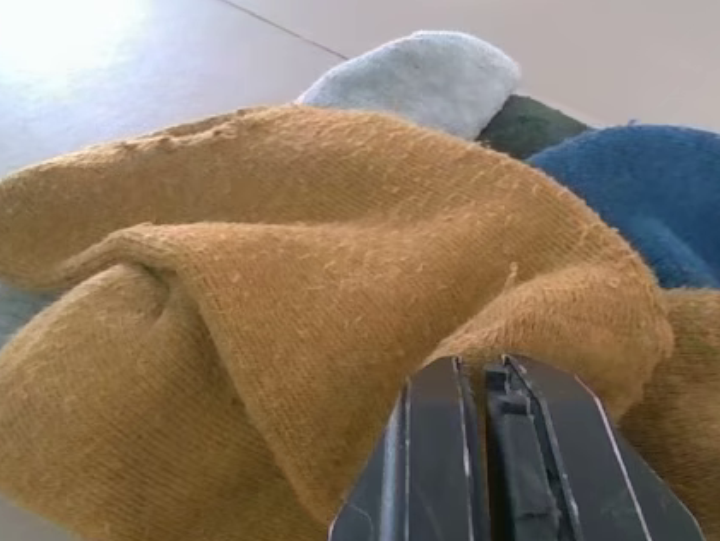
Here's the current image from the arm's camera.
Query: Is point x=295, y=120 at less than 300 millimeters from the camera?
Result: Yes.
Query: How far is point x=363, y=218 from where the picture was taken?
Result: 133 millimeters.
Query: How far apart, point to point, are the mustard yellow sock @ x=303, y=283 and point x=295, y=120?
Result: 56 millimeters.
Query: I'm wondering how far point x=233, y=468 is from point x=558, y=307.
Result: 55 millimeters.
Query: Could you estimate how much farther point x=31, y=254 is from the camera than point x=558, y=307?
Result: 46 millimeters.
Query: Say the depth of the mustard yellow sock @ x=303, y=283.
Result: 107 millimeters.
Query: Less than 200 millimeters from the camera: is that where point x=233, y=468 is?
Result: Yes.
